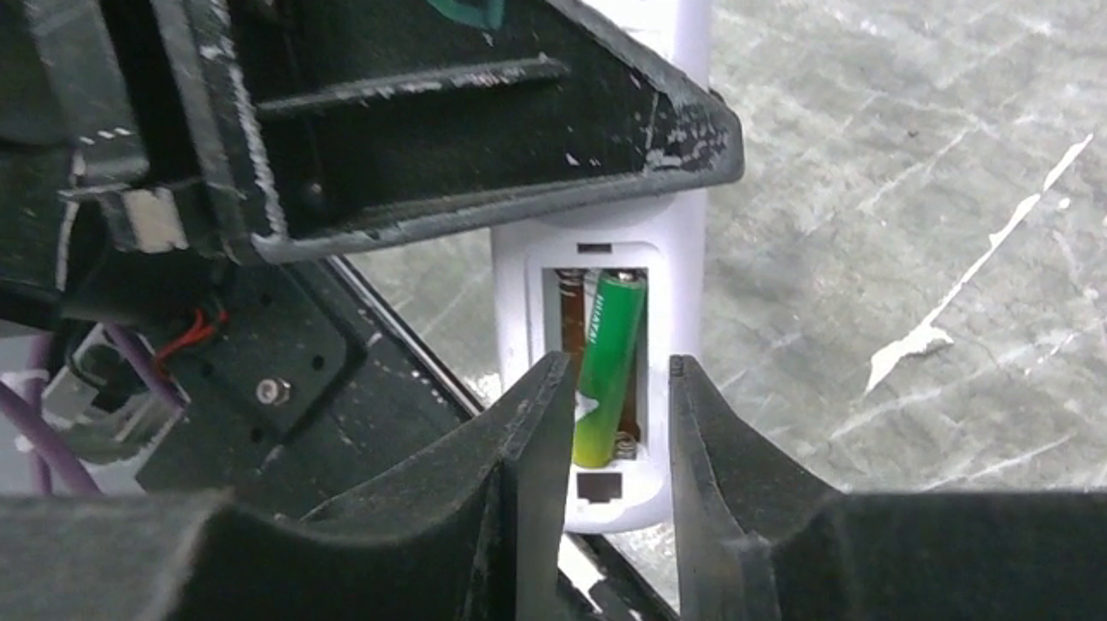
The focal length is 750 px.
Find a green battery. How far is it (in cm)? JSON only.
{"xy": [613, 327], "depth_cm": 15.1}
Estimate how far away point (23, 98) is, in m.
0.12
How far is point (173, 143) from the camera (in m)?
0.12
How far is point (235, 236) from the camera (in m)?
0.12
